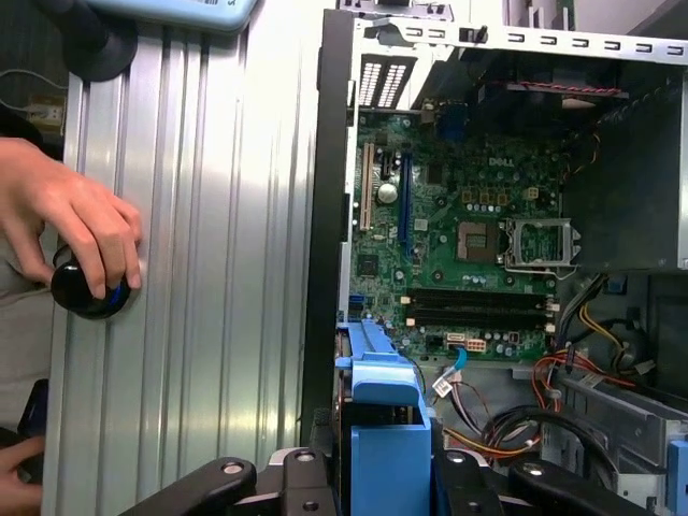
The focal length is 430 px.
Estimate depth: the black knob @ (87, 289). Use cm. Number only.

38.0

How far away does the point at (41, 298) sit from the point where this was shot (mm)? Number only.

689

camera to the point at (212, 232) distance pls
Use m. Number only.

0.441

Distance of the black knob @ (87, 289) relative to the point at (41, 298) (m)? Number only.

0.408

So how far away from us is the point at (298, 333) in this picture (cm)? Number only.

44.2

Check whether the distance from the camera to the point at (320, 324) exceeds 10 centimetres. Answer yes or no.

yes

